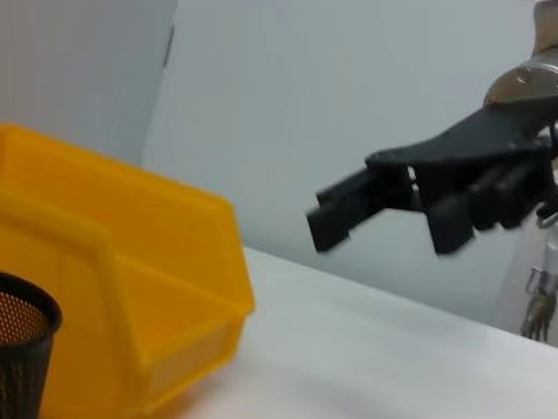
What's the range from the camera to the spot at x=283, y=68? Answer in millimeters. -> 871 mm
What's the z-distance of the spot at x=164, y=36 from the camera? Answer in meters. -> 0.883 m
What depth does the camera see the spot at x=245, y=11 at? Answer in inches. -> 34.3 in
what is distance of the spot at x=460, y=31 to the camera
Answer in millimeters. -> 826 mm
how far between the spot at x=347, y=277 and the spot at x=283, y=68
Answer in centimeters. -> 22.9 cm
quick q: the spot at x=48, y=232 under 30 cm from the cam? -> no
